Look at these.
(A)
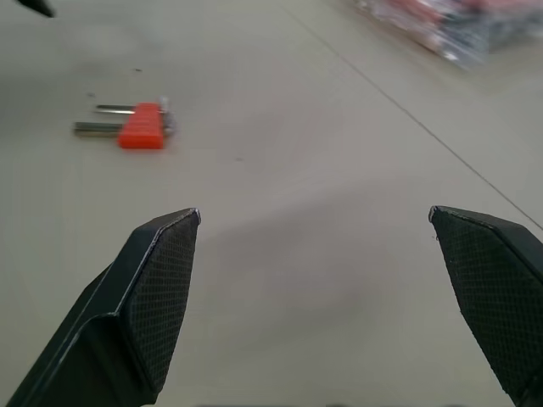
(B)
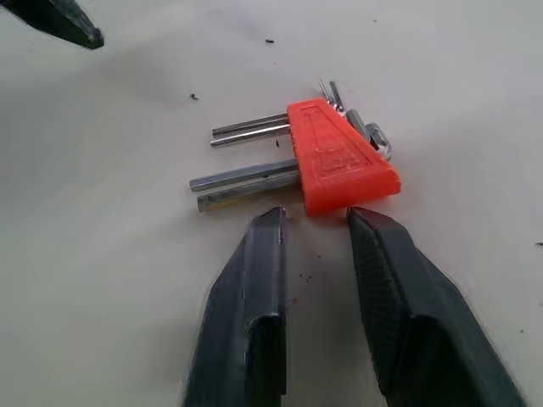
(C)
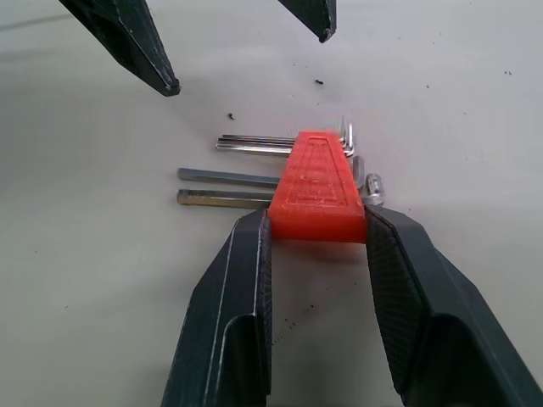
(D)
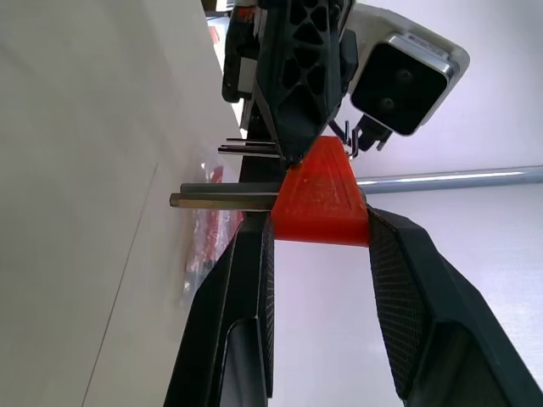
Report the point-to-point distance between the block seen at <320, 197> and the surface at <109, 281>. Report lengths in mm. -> 277 millimeters
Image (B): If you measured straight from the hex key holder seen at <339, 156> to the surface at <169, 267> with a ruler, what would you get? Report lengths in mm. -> 60 millimeters
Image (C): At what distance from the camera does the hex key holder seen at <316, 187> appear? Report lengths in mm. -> 99 millimeters
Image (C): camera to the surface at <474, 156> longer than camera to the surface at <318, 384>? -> yes
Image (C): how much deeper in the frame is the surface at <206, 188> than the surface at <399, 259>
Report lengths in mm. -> 52 millimeters
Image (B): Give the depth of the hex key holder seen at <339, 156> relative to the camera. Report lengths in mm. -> 100 millimeters
